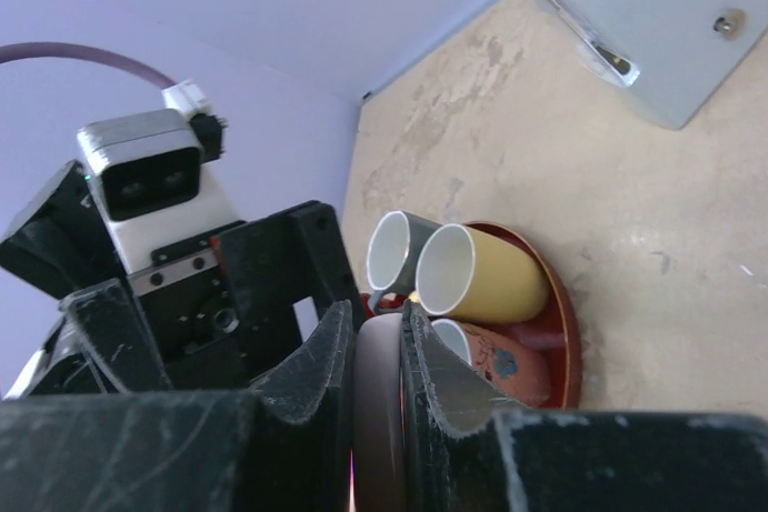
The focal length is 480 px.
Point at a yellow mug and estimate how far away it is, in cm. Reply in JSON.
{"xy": [480, 281], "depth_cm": 38.5}
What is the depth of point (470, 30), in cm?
66.9
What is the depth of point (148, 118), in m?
0.199
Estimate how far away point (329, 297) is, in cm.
24.0
